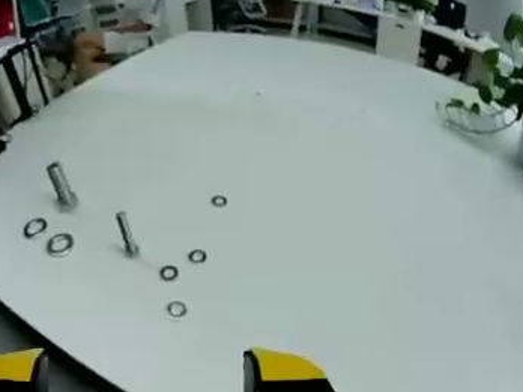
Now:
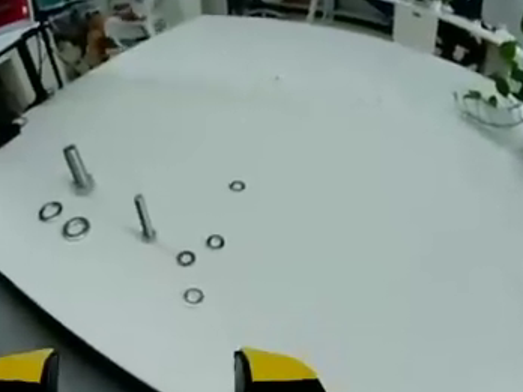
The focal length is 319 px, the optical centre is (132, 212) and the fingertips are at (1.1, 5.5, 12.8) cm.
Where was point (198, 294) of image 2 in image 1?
[181, 307]
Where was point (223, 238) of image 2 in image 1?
[205, 252]
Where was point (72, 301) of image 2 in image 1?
[57, 316]
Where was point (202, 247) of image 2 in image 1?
[184, 261]
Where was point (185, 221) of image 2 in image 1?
[168, 237]
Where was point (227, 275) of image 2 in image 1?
[211, 289]
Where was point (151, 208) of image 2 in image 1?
[133, 224]
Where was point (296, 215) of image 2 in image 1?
[279, 228]
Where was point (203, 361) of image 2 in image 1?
[189, 375]
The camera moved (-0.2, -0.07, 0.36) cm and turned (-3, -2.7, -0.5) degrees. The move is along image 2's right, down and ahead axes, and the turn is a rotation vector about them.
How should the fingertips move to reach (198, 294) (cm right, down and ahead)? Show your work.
Match in image 1: (181, 307)
Lens distortion: small
Corrected for the turn = (181, 307) rotated by (3, 2.7, 0.5) degrees = (195, 290)
Disparity in y = 290 − 294 = -4 px, too small to triangulate
Depth ≈ 28.8 cm
Right of the camera ≈ 6.2 cm
Down from the camera ≈ 7.7 cm
From the fingertips = (right, down, depth) − fingertips = (6.2, 7.7, 28.8) − (1.1, 5.5, 12.8) = (5.1, 2.2, 16.0) cm
Between the fingers? no
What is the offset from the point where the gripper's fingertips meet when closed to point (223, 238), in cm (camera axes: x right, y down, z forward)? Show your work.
Match in image 1: (205, 252)
Lens distortion: small
Corrected for the turn = (205, 252) rotated by (3, 2.7, 0.5) degrees = (220, 236)
Disparity in x = 220 − 223 = -3 px, too small to triangulate
Depth ≈ 32.7 cm
Right of the camera ≈ 9.6 cm
Down from the camera ≈ 2.7 cm
From the fingertips = (right, down, depth) − fingertips = (9.6, 2.7, 32.7) − (1.1, 5.5, 12.8) = (8.5, -2.8, 19.9) cm
Between the fingers? no
